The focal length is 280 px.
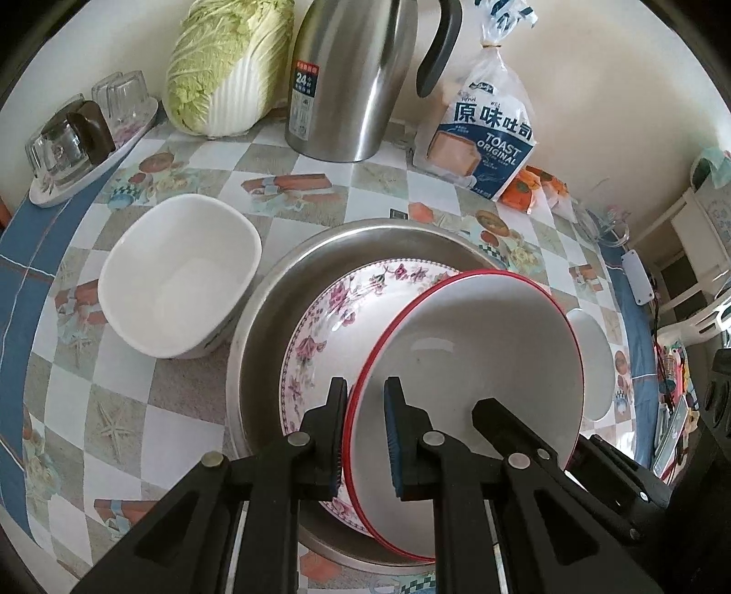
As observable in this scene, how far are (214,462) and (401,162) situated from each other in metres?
0.366

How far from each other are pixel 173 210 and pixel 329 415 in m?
0.182

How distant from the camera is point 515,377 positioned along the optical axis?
0.134 meters

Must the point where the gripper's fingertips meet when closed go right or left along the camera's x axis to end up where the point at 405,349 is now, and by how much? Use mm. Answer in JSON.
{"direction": "right", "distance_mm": 21}

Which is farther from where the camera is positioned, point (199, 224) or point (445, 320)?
point (199, 224)

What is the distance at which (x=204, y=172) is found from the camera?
0.248 m

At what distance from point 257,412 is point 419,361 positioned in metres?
0.086

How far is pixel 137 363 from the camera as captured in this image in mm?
165

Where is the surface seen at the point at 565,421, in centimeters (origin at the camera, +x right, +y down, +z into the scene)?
(9.9, 5.3, 10.4)

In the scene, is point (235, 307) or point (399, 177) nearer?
point (235, 307)

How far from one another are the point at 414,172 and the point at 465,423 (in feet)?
0.993

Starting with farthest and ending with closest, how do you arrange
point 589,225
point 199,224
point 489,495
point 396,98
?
point 589,225 → point 396,98 → point 199,224 → point 489,495

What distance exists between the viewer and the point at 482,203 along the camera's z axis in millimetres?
331

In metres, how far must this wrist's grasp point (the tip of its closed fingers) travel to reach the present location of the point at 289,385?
0.038

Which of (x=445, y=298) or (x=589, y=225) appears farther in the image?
(x=589, y=225)

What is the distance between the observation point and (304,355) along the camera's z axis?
15.1cm

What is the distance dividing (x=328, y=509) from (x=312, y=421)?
0.064 meters

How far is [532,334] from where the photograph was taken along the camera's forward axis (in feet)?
0.400

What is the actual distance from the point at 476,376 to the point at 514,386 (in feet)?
0.075

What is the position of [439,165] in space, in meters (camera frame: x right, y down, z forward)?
(0.094, -0.186, 0.308)

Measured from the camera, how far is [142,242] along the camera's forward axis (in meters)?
0.152

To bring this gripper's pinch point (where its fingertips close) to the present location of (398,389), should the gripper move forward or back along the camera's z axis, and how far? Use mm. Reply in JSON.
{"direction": "back", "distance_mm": 24}

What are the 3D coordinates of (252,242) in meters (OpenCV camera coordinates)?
(-0.070, -0.044, 0.161)

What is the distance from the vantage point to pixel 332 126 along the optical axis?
255 millimetres

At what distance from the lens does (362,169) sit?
0.300m

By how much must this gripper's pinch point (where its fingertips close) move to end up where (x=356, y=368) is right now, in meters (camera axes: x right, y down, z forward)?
(-0.005, -0.001, 0.044)

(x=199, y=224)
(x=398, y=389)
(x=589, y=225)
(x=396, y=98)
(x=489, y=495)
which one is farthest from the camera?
(x=589, y=225)
